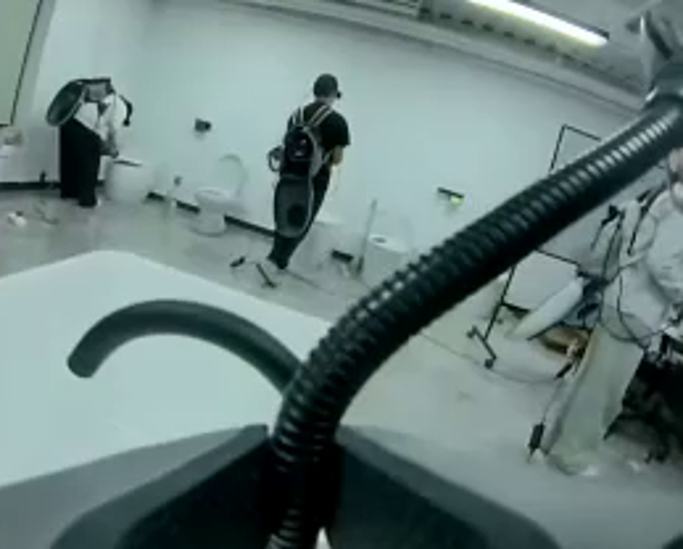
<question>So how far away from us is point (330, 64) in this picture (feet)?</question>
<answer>12.2 ft</answer>
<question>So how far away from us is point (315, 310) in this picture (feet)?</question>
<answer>9.0 ft</answer>
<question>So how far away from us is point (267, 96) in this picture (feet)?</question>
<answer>12.6 ft</answer>
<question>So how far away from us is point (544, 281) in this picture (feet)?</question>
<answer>9.3 ft</answer>
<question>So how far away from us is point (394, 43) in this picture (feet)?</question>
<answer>11.9 ft</answer>
